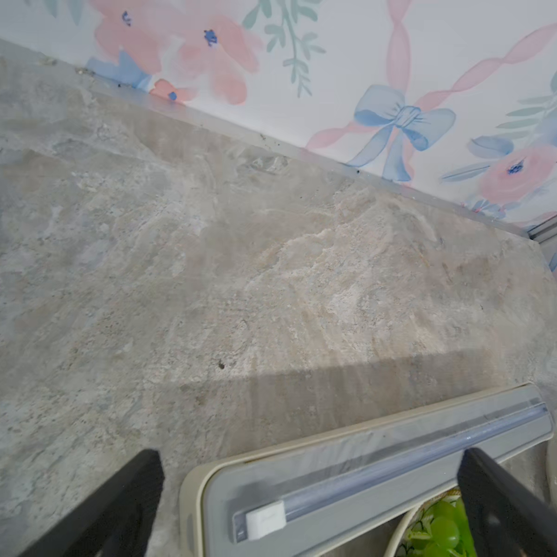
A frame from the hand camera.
* **gripper line-up move for the white slider (cm; count right and down as positive):** -2.3, 7.7
* **tool tip to the white slider along axis (cm):** 2.4
* **TCP to the grey lid along tool axis (cm):** 5.8
